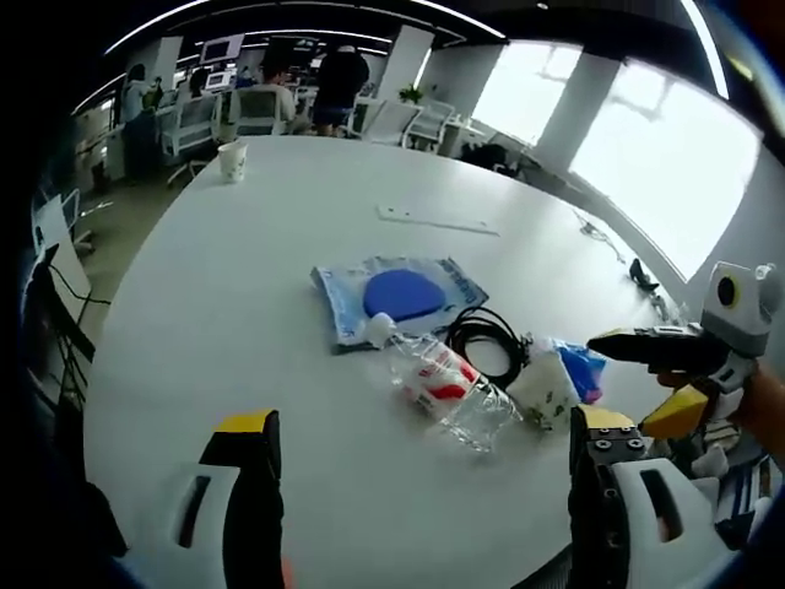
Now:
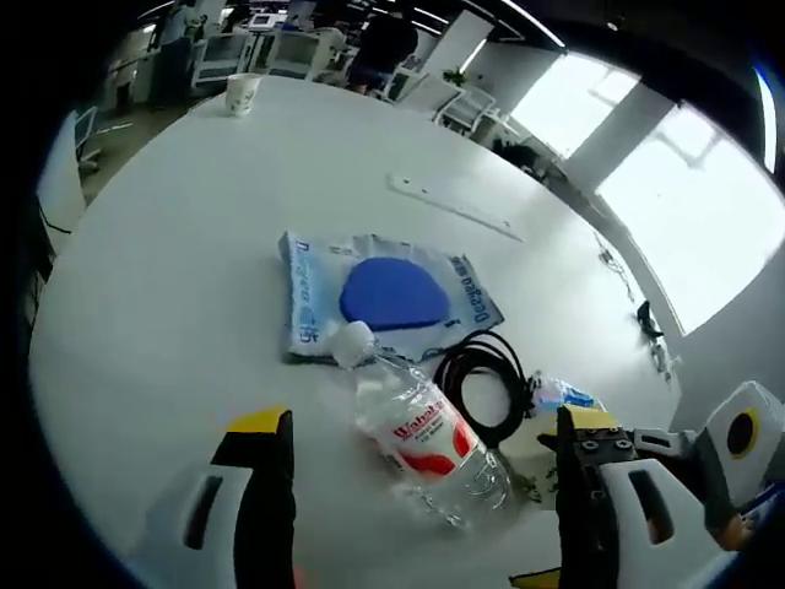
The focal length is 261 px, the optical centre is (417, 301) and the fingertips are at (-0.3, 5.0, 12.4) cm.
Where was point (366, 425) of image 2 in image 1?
[401, 383]
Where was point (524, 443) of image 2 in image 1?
[524, 380]
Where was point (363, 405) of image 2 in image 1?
[397, 371]
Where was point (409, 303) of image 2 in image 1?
[413, 299]
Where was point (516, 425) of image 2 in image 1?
[517, 372]
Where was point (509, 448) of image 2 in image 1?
[514, 386]
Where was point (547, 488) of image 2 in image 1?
[552, 413]
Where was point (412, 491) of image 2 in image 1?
[444, 427]
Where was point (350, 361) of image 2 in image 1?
[382, 342]
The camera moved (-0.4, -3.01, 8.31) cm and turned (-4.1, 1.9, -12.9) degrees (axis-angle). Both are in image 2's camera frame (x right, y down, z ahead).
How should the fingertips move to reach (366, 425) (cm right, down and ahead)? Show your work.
Match in image 1: (401, 383)
Lens distortion: too large to triangulate
Depth ≈ 16.0 cm
Right of the camera ≈ -3.5 cm
Down from the camera ≈ 8.3 cm
From the fingertips = (right, down, depth) − fingertips = (-3.5, 8.3, 16.0) − (-0.3, 5.0, 12.4) = (-3.2, 3.3, 3.6) cm
Would closing now pinch that exact spot? no
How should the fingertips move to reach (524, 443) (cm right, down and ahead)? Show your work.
Match in image 1: (524, 380)
Lens distortion: too large to triangulate
Depth ≈ 18.9 cm
Right of the camera ≈ 9.3 cm
Down from the camera ≈ 12.3 cm
From the fingertips = (right, down, depth) − fingertips = (9.3, 12.3, 18.9) − (-0.3, 5.0, 12.4) = (9.6, 7.3, 6.5) cm
Would closing now pinch that exact spot? no
